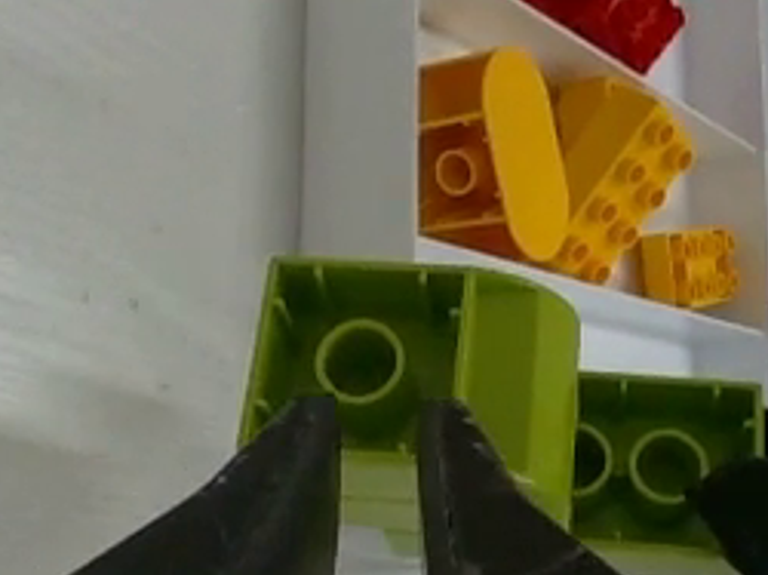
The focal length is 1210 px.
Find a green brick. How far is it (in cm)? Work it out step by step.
Pixel: (388, 336)
Endpoints: (402, 536), (416, 266)
Size in pixels = √((416 − 402)² + (536 − 266)²) = 270 px
Physical size ≈ 4.1 cm
Depth = focal length × physical size ÷ size in pixels = 1210 × 4.1 ÷ 270 = 18.4 cm
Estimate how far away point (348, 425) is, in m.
0.176
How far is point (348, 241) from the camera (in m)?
0.304
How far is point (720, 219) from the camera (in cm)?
52.1
